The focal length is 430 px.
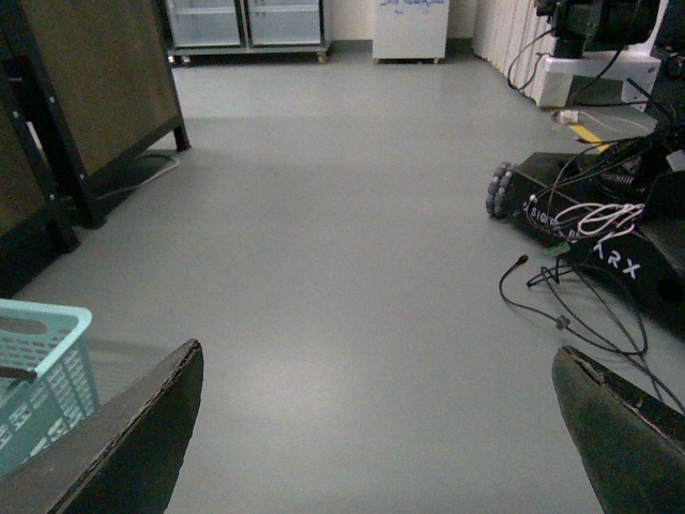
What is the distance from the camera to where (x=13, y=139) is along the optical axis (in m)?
0.956

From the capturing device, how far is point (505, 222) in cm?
120.6

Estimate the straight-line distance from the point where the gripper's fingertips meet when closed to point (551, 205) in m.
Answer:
1.021

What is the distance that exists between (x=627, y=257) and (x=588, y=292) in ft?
0.408

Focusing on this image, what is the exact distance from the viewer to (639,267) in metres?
0.803

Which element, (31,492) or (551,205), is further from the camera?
(551,205)

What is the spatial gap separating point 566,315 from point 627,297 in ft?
0.533

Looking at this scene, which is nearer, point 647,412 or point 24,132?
point 647,412

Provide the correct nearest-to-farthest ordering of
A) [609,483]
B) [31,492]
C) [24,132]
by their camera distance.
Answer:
[31,492] → [609,483] → [24,132]

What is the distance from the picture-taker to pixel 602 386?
83mm

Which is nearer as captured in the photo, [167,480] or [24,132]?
[167,480]

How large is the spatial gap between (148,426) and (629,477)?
8.7 cm

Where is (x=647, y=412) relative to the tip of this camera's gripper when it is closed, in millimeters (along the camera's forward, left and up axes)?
(-26, -46, -4)

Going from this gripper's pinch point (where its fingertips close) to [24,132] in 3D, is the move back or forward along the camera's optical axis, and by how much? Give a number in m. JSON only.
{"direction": "forward", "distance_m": 0.884}

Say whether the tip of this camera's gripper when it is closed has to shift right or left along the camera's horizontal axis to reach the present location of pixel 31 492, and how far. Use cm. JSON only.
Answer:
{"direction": "left", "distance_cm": 5.1}

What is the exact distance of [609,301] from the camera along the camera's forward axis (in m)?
0.882

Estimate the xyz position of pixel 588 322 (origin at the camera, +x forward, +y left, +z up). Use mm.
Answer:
(838, -486, -120)

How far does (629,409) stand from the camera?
76mm

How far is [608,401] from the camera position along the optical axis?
8.1 cm

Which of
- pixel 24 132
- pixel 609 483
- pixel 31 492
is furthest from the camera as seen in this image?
pixel 24 132

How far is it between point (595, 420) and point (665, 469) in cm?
1.6

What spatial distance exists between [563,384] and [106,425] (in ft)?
0.304

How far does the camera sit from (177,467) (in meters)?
0.087

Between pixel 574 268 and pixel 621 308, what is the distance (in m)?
0.136

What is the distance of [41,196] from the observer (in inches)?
40.77

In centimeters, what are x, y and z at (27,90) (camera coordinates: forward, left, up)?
(101.1, 75.6, 41.1)

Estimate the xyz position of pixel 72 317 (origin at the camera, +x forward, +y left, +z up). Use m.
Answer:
(0.602, 0.385, -0.079)
